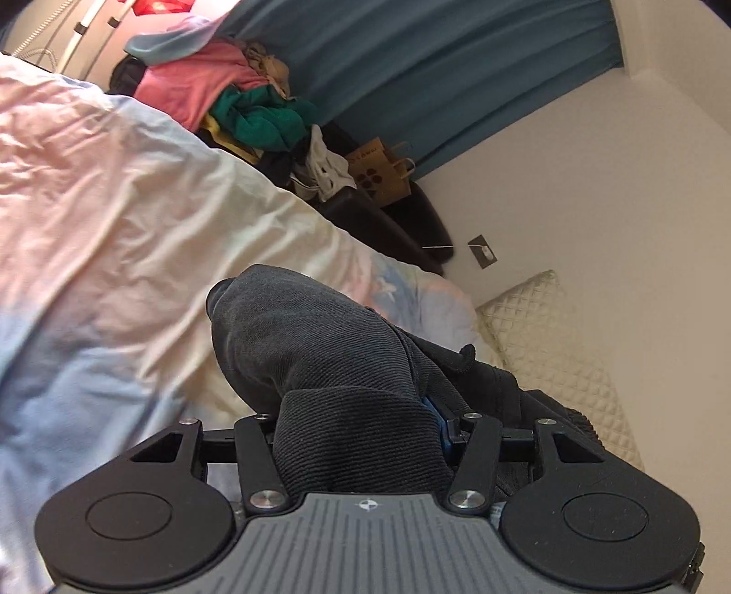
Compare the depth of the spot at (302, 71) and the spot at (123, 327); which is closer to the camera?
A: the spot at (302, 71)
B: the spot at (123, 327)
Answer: B
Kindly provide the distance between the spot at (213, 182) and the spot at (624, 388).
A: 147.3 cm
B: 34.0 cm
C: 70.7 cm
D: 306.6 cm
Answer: A
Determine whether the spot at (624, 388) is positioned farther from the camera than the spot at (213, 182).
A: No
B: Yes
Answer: B
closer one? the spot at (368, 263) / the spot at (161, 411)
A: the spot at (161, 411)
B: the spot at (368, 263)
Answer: A
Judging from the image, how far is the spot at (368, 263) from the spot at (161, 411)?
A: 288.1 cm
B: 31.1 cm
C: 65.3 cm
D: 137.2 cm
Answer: C
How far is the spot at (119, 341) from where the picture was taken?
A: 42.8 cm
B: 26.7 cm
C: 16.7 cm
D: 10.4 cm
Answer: B
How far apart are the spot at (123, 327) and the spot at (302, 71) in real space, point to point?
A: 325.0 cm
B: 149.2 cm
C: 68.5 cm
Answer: B
